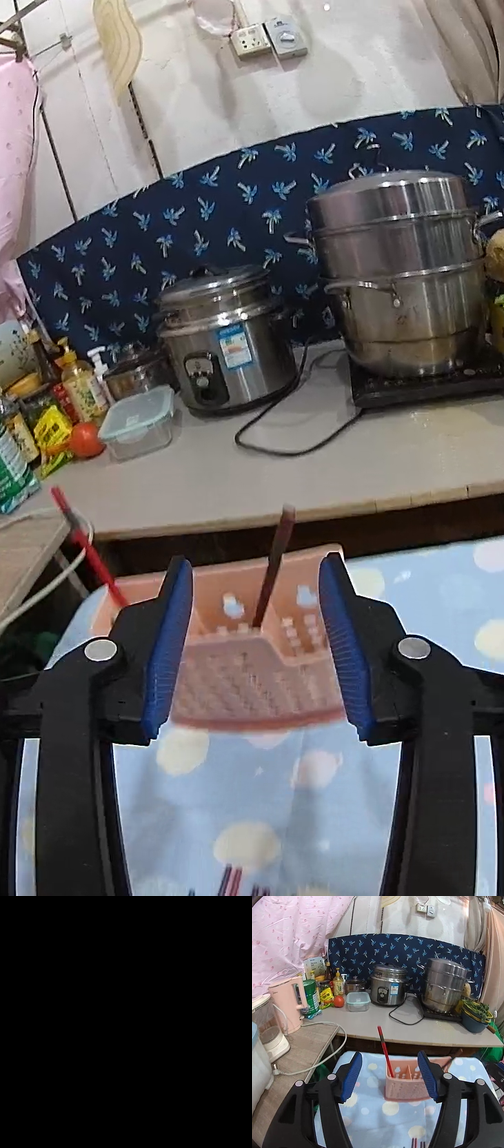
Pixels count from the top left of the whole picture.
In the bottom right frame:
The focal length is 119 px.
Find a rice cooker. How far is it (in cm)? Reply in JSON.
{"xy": [389, 987], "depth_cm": 71.3}
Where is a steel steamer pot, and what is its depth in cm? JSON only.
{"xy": [445, 987], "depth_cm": 60.2}
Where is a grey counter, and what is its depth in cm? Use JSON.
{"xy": [428, 1025], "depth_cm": 65.6}
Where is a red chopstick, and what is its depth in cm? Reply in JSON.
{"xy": [385, 1051], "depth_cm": 28.3}
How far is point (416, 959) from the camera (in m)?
0.86
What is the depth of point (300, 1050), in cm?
36.3
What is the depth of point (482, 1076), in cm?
38.0
